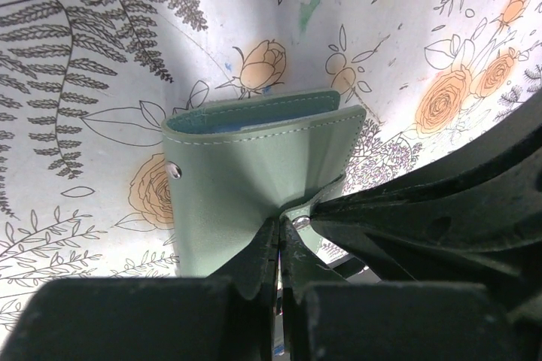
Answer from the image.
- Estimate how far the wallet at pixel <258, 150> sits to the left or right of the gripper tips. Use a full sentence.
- To be in line with the wallet at pixel <258, 150>, the fingertips should slide 6 mm left.
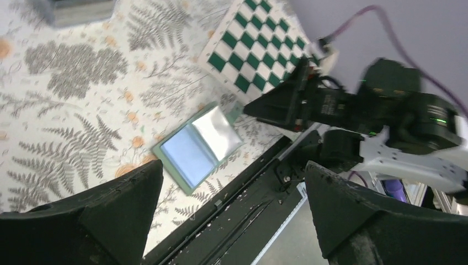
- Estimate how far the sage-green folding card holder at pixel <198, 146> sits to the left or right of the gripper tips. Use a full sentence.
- To be in line with the sage-green folding card holder at pixel <198, 146>, the fingertips should slide 64 mm left.
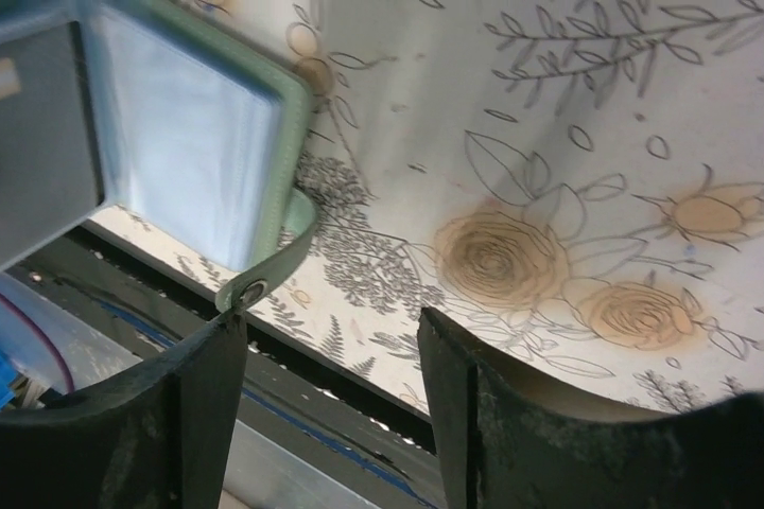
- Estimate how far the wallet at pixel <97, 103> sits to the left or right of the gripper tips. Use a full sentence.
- To be in line with the wallet at pixel <97, 103>, the fingertips should slide 83 mm left.
